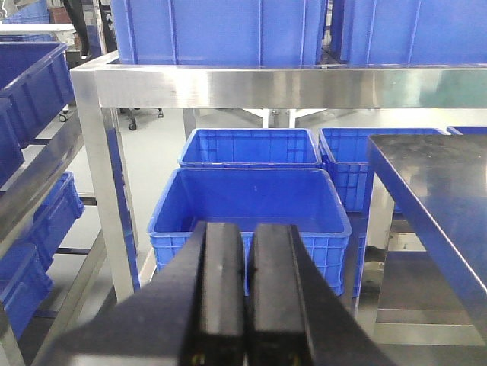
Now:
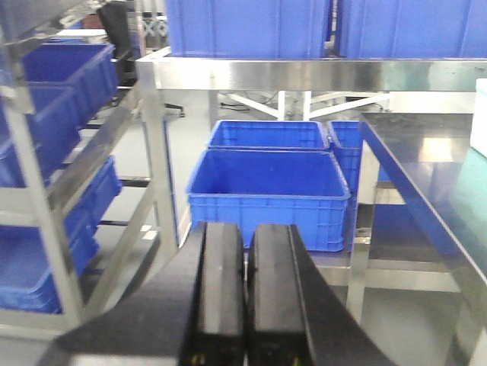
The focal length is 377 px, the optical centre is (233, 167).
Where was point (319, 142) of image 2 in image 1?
[309, 153]
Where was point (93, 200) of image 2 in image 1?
[45, 228]
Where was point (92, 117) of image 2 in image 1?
[41, 130]
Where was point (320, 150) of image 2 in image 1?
[312, 166]
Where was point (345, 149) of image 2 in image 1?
[339, 164]
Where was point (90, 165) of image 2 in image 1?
[31, 195]
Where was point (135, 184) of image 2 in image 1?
hidden
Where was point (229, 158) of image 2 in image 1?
[205, 178]
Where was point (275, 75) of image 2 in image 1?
[256, 88]
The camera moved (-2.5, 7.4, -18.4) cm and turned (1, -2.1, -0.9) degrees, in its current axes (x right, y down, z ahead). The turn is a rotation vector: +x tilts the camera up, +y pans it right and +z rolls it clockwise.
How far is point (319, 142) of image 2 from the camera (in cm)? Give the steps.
Same point in image 1: (309, 153)
Lens distortion: small
Without the rotation = (309, 153) rotated by (-1, 2.1, 0.9) degrees = (324, 161)
Disparity in y = 161 - 142 = 19 px
Pixels from centre = 161 - 167 = -6 px
Depth = (focal length × move down - pixels from centre × move ahead) / disparity = (377 × 7.4 - (-6) × (-18.4)) / 19 = (2789.8 - 110.4) / 19 = 2679.4 / 19 = 141.0 cm
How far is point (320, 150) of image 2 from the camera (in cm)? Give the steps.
Same point in image 1: (312, 166)
Lens distortion: small
Without the rotation = (312, 166) rotated by (-1, 2.1, 0.9) degrees = (327, 174)
Disparity in y = 174 - 150 = 24 px
Pixels from centre = 174 - 167 = 7 px
Depth = (focal length × move down - pixels from centre × move ahead) / disparity = (377 × 7.4 - 7 × (-18.4)) / 24 = (2789.8 - (-128.8)) / 24 = 2918.6 / 24 = 121.6 cm
